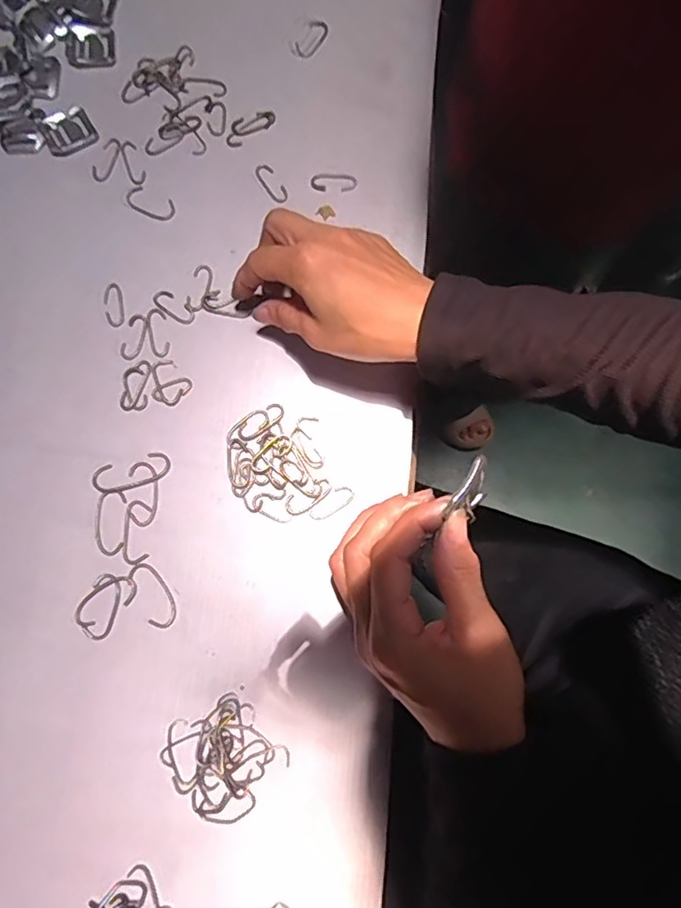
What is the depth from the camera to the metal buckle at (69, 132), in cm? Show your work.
Opposite edges: (44, 144), (92, 124)
Real size across the line of sight: about 3.7 cm
Apparent size = sqrt((92 - 44)^2 + (144 - 124)^2) = 52 px
Focal length: about 580 px
Depth = focal length * real size / apparent size = 580 * 3.7 / 52 = 41.3 cm
